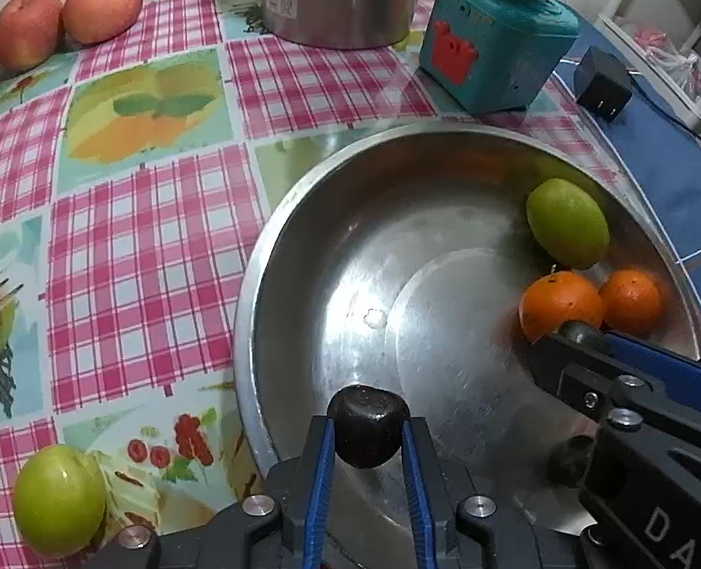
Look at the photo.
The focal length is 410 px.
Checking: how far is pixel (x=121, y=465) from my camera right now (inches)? Roughly 5.5 in
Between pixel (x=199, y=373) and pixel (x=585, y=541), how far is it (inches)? Roughly 5.9 in
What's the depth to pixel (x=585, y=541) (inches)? Roughly 2.2 in
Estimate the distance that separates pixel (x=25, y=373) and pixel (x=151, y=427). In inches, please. Roughly 3.0 in
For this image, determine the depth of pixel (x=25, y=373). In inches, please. Roughly 5.8 in
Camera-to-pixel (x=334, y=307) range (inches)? Roughly 7.0 in
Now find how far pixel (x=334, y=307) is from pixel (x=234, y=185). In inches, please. Roughly 3.4 in
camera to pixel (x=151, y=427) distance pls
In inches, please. Roughly 5.8 in
